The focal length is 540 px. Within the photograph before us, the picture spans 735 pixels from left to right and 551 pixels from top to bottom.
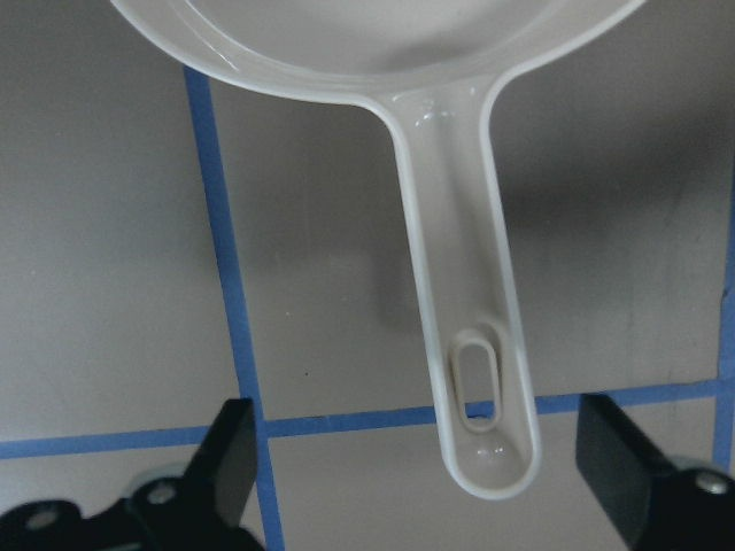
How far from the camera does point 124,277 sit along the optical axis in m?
0.250

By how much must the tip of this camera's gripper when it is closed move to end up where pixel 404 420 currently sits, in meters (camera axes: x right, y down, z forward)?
(0.003, 0.035, 0.112)

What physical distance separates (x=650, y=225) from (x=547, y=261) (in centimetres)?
5.0

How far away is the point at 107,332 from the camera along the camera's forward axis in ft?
0.844

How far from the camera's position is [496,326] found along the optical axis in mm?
180

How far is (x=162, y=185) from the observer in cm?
24.0

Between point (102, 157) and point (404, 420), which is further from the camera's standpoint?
point (404, 420)

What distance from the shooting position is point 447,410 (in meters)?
0.172

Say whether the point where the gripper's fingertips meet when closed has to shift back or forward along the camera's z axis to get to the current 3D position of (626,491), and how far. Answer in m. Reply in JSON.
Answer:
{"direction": "back", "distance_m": 0.043}

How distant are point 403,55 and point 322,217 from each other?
0.253 ft

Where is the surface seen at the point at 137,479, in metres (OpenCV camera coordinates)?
(-0.123, 0.105, 0.275)

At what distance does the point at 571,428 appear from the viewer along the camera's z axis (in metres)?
0.274

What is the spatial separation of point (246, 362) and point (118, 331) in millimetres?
62

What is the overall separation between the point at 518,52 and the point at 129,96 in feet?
0.538

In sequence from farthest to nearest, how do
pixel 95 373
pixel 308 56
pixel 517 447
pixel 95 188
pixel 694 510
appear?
pixel 95 373 > pixel 95 188 > pixel 308 56 > pixel 517 447 > pixel 694 510

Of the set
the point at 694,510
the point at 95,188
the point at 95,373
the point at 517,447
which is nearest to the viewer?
the point at 694,510

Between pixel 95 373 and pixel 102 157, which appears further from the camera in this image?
pixel 95 373

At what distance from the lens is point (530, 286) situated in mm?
254

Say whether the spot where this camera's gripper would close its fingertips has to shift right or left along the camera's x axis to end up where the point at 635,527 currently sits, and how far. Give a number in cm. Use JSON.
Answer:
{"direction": "right", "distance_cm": 4.1}

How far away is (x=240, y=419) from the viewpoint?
0.128 metres

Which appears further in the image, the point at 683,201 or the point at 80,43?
the point at 683,201

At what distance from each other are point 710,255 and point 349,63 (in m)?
0.188

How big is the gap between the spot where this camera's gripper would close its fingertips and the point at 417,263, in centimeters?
4.5

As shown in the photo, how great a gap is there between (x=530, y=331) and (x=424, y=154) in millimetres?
120

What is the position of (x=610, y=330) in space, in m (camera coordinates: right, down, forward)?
(0.113, 0.027, 0.261)

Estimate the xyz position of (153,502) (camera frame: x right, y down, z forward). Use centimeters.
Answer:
(-3.9, 4.0, 9.3)

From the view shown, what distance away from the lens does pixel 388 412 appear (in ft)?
0.886
